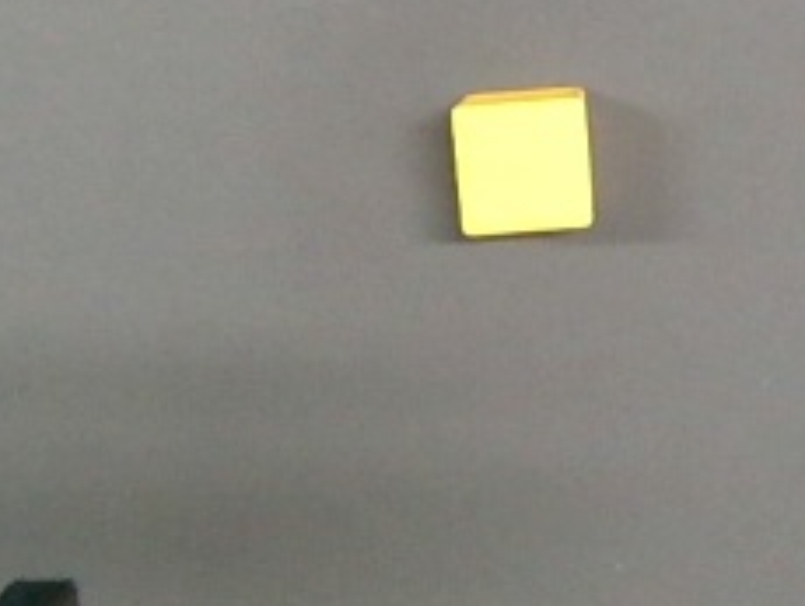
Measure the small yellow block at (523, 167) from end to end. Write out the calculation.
Real span ≈ 5.3 cm
Opposite edges: (517, 94), (529, 233)
Span in the image = √((529 - 517)² + (233 - 94)²) = 140 px
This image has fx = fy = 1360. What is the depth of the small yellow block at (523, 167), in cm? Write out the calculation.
Depth = focal length × real span / span in the image = 1360 × 5.3 / 140 = 51.5 cm
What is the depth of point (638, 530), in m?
0.583
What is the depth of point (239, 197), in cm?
57.0
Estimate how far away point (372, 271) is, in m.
0.573
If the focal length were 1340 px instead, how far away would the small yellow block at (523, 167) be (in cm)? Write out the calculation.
Depth = focal length × real span / span in the image = 1340 × 5.3 / 140 = 50.7 cm
